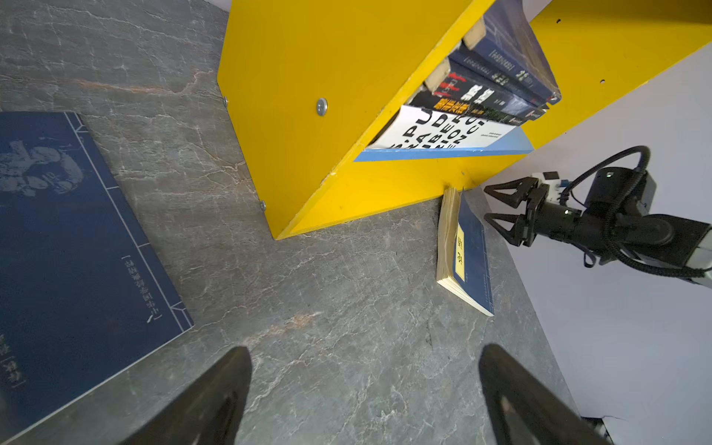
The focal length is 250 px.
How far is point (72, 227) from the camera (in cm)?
16.6
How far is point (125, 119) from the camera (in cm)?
22.5
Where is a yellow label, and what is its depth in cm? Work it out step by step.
Location: (461, 234)
Opposite edges: (459, 224), (459, 277)
Size in pixels = 277 - 224 = 53 px
Physical size ≈ 9.3 cm
Distance = focal length * physical size / size in pixels = 250 * 9.3 / 53 = 43.9 cm
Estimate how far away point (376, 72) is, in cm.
13.2
